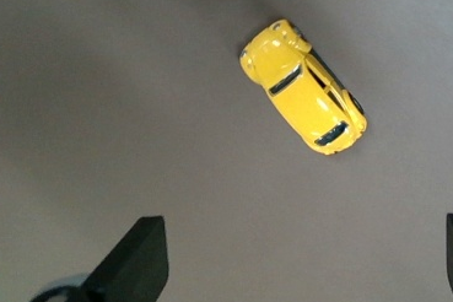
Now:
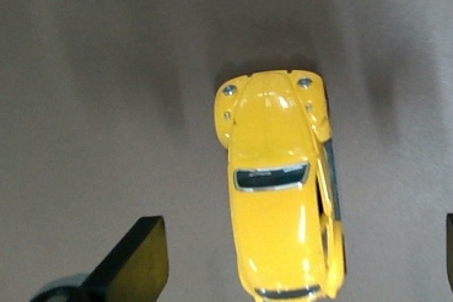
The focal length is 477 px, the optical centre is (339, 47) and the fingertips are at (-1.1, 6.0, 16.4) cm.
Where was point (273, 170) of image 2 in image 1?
[285, 77]
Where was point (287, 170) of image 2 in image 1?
[291, 73]
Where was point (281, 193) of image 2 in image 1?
[293, 85]
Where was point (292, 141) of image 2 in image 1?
[287, 58]
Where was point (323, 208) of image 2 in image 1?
[324, 83]
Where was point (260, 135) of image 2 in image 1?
[270, 65]
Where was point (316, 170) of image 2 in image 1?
[306, 64]
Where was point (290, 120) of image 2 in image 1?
[281, 50]
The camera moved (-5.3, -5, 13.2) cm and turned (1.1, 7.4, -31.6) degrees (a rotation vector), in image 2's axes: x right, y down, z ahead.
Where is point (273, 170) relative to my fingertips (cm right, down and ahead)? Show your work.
Match in image 1: (285, 77)
Lens distortion: small
Corrected for the turn = (285, 77) rotated by (-1.1, -7.4, 31.6) degrees = (214, 36)
Shift in y = 36 - 170 = -134 px
Pixels from centre = 36 - 47 = -11 px
Depth = (focal length * move down - pixels from centre * move ahead) / shift = (477 * (-5) - (-11) * 13.2) / (-134) = (-2385 - (-145.2)) / (-134) = -2239.8 / (-134) = 16.7 cm
Right of the camera = (x - centre x) * depth / focal length = (273 - 339) * 16.7 / 477 = -2.3 cm
Down from the camera = (y - centre y) * depth / focal length = (170 - 47) * 16.7 / 477 = 4.3 cm
From the fingertips = (right, down, depth) - fingertips = (-2.3, 4.3, 16.7) - (-1.1, 6.0, 16.4) = (-1.2, -1.7, 0.3) cm
Would the fingertips close on that exact spot? maybe
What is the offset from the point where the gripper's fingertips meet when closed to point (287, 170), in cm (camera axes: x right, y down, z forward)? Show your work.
Match in image 1: (291, 73)
Lens distortion: small
Corrected for the turn = (291, 73) rotated by (-1.1, -7.4, 31.6) degrees = (221, 36)
Shift in y = 36 - 170 = -134 px
Pixels from centre = 36 - 47 = -11 px
Depth = (focal length * move down - pixels from centre * move ahead) / shift = (477 * (-5) - (-11) * 13.2) / (-134) = (-2385 - (-145.2)) / (-134) = -2239.8 / (-134) = 16.7 cm
Right of the camera = (x - centre x) * depth / focal length = (287 - 339) * 16.7 / 477 = -1.8 cm
Down from the camera = (y - centre y) * depth / focal length = (170 - 47) * 16.7 / 477 = 4.3 cm
From the fingertips = (right, down, depth) - fingertips = (-1.8, 4.3, 16.7) - (-1.1, 6.0, 16.4) = (-0.7, -1.7, 0.3) cm
Would the fingertips close on that exact spot? maybe
